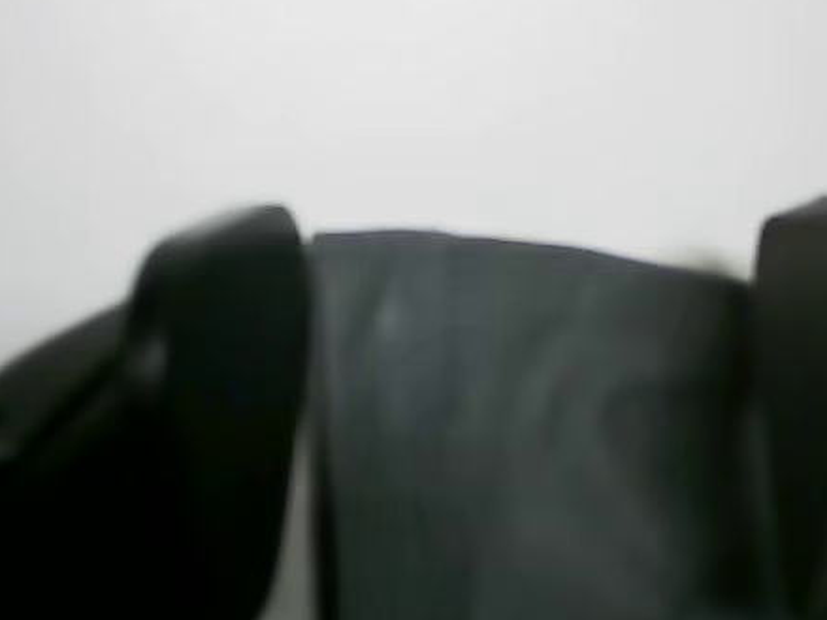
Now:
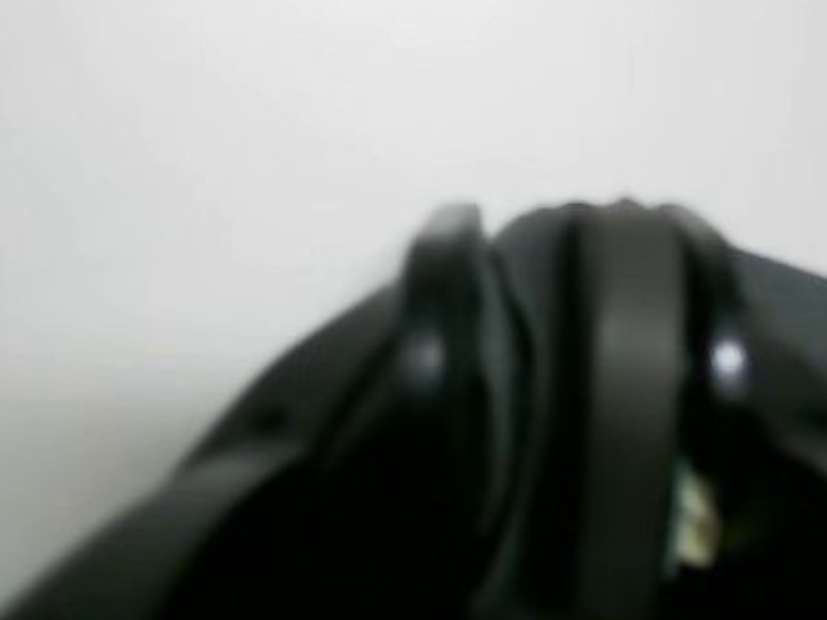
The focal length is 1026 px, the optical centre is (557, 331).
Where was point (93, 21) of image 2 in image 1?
[146, 112]
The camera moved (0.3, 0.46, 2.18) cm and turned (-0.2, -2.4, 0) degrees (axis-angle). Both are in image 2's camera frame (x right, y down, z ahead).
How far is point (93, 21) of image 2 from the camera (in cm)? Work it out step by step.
In image 1: (146, 112)
Lens distortion: small
Corrected for the turn = (146, 112) rotated by (0.2, 2.4, 0) degrees = (195, 112)
Shift in x = 195 - 93 = 102 px
Pixels from centre = 195 - 557 = -362 px
Depth = (focal length * move right - pixels from centre * move ahead) / shift = (1026 * 0.3 - (-362) * 2.18) / 102 = (307.8 - (-789.16)) / 102 = 1096.96 / 102 = 10.8 cm
